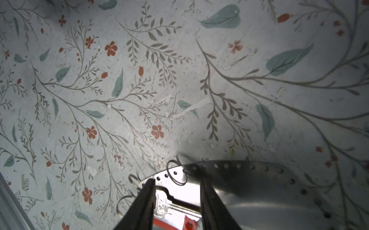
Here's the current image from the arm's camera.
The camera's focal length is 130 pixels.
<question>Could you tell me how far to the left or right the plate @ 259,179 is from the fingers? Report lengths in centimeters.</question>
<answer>That's 6.8 centimeters right.</answer>
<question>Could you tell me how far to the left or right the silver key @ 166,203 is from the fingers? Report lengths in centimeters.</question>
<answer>That's 1.1 centimeters left.</answer>
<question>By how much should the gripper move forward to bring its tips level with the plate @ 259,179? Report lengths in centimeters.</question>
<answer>About 0.8 centimeters, forward only.</answer>
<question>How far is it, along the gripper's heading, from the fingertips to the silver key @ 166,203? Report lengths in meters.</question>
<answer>About 0.015 meters, forward only.</answer>
